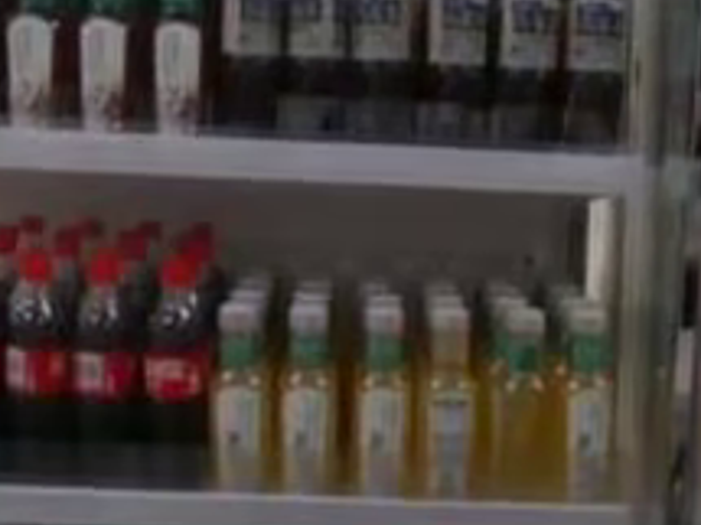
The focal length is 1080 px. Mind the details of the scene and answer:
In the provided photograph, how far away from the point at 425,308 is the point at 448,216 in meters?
0.294

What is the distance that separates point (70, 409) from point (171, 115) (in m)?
0.316

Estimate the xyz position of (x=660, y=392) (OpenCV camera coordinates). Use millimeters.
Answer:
(302, 127, 1031)

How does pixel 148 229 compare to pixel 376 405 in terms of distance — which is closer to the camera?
pixel 376 405

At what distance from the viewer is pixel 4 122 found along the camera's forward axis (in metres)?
1.133

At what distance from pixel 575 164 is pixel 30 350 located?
0.578m

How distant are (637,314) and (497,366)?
15.8 cm

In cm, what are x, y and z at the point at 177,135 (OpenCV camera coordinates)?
(-17.4, -12.8, 110.7)

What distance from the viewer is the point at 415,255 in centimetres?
145.2

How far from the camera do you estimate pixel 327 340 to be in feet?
3.664

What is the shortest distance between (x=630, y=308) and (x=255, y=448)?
16.49 inches

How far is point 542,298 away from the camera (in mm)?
1236

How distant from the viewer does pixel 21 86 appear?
1110mm

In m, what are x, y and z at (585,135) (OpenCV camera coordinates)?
(0.249, -0.133, 1.130)

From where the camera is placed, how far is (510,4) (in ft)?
3.610

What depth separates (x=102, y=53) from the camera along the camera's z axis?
3.612ft

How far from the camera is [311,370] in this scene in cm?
110.4

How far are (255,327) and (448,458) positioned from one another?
0.239 metres

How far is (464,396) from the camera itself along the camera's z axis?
1101 millimetres

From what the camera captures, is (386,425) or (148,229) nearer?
(386,425)
